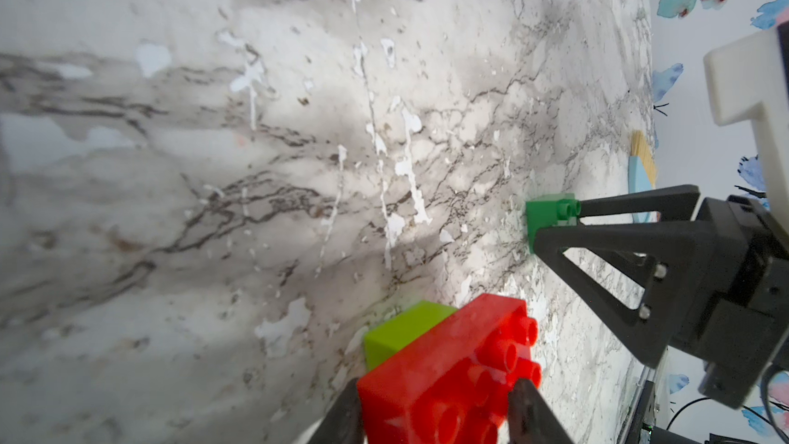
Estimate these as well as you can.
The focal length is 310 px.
Check whether the long red brick at (449, 378) sits less than 40 mm away from the jaw tips. Yes or no?

yes

